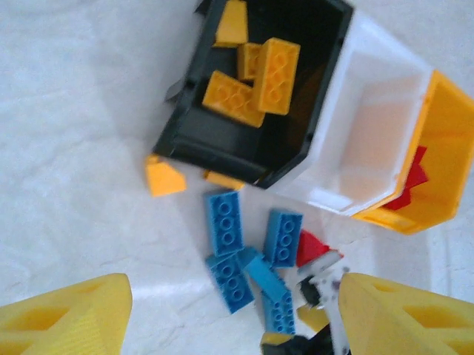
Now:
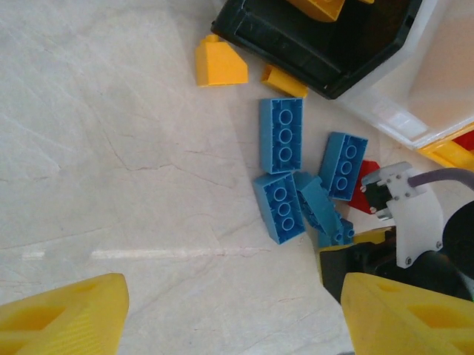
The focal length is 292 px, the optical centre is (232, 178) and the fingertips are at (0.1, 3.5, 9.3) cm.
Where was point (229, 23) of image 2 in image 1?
[165, 149]
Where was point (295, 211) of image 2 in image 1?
[243, 283]
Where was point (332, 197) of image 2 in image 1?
[276, 267]
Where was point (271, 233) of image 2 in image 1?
[224, 303]
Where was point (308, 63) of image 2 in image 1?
[236, 168]
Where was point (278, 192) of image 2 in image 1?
[226, 270]
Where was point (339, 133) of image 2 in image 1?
[277, 212]
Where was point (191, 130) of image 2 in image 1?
[145, 226]
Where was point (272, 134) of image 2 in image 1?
[214, 224]
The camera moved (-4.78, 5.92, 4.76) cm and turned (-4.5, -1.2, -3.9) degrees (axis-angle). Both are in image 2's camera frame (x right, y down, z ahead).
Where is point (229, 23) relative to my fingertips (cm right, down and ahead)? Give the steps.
Same point in image 1: (165, 149)
Lens distortion: small
With the camera's turn undone = (165, 149) rotated by (4.5, 1.2, 3.9) degrees = (174, 121)
Shift in y = 121 - 23 = 98 px
Pixels from centre = 121 - 178 = -57 px
Depth = (focal length * move down - pixels from centre * move ahead) / shift = (292 * 5.92 - (-57) * 4.76) / 98 = (1728.64 - (-271.32)) / 98 = 1999.96 / 98 = 20.4 cm
Right of the camera: about -0.2 cm
Down from the camera: about -11.0 cm
Offset = (right, down, depth) - fingertips = (-0.2, -11.0, 20.4) - (0.1, 3.5, 9.3) = (-0.3, -14.5, 11.1) cm
Between the fingers? no
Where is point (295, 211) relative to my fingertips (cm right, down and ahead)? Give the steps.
Same point in image 1: (243, 283)
Lens distortion: small
With the camera's turn undone = (243, 283) rotated by (4.5, 1.2, 3.9) degrees = (243, 259)
Shift in x = 243 - 295 = -52 px
Pixels from centre = 243 - 232 = 11 px
Depth = (focal length * move right - pixels from centre * move ahead) / shift = (292 * (-4.78) - 11 * 4.76) / (-52) = (-1395.76 - 52.36) / (-52) = -1448.12 / (-52) = 27.8 cm
Right of the camera = (x - centre x) * depth / focal length = (295 - 232) * 27.8 / 292 = 6.0 cm
Down from the camera = (y - centre y) * depth / focal length = (211 - 178) * 27.8 / 292 = 3.1 cm
Offset = (right, down, depth) - fingertips = (6.0, 3.1, 27.8) - (0.1, 3.5, 9.3) = (5.9, -0.4, 18.5) cm
Between the fingers? no
